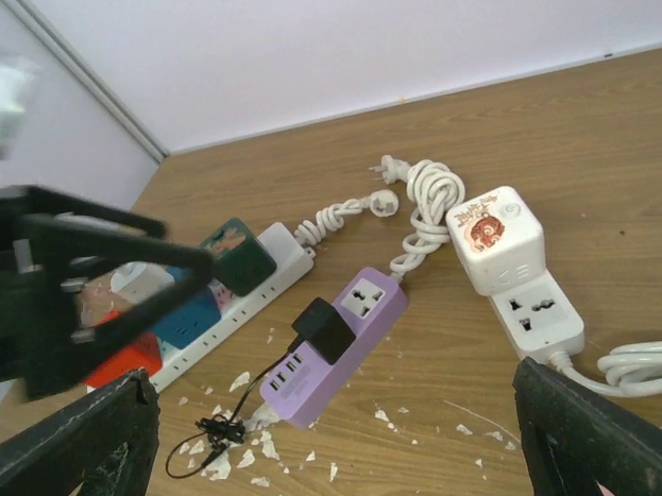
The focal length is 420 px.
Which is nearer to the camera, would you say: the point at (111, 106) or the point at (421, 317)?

the point at (421, 317)

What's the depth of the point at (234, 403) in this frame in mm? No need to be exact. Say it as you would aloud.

four hundred nineteen millimetres

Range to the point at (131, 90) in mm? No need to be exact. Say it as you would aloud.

seven hundred seventy-seven millimetres

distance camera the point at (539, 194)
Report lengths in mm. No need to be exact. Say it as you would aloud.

four hundred twelve millimetres

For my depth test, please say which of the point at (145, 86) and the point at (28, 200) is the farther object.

the point at (145, 86)

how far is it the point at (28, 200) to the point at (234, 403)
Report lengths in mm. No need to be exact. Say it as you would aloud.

two hundred eighty-seven millimetres

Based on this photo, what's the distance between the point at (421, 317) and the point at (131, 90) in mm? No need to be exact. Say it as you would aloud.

seven hundred one millimetres

